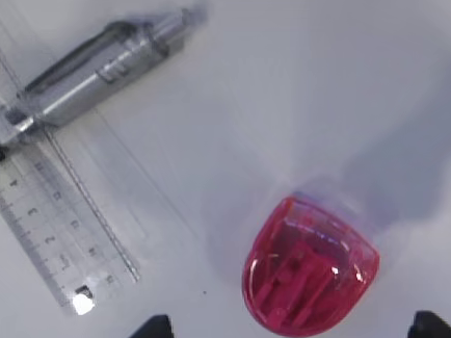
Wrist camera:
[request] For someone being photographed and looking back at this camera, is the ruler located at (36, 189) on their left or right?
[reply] right
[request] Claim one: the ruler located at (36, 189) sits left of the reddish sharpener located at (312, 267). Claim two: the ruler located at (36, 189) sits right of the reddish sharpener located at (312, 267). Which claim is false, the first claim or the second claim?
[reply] the second claim
